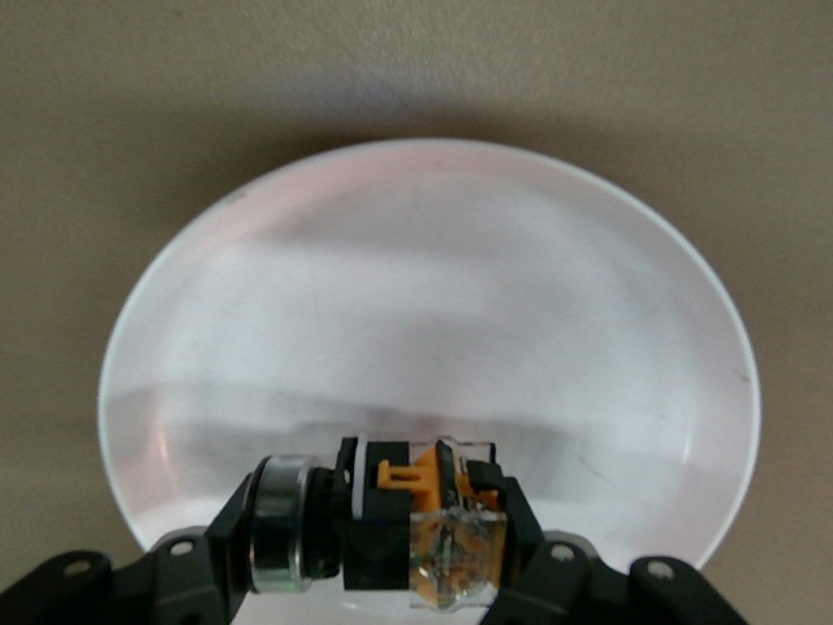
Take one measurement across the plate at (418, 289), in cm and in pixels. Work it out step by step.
Real size: about 16.2 cm
Edge pixels: (112, 335), (754, 365)
Size in pixels = sqrt((754 - 112)^2 + (365 - 335)^2) = 643 px
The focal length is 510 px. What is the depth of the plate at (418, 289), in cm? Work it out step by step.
Distance from the camera = focal length * real size / size in pixels = 510 * 16.2 / 643 = 12.8 cm
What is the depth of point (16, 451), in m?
0.165
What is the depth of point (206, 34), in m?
0.118
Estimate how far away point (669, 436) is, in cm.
15.1
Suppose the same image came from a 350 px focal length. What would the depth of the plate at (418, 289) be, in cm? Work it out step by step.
Distance from the camera = focal length * real size / size in pixels = 350 * 16.2 / 643 = 8.8 cm
